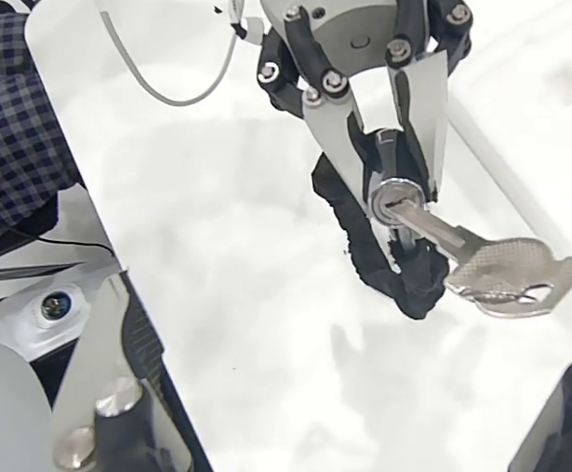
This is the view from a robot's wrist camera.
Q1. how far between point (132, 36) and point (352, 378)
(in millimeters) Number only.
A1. 461

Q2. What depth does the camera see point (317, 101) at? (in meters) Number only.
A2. 0.177

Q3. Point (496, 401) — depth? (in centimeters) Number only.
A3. 37.0

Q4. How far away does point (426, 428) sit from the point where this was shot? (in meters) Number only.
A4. 0.379

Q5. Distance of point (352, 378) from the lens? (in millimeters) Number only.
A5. 407

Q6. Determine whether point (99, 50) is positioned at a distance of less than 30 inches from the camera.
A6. Yes.

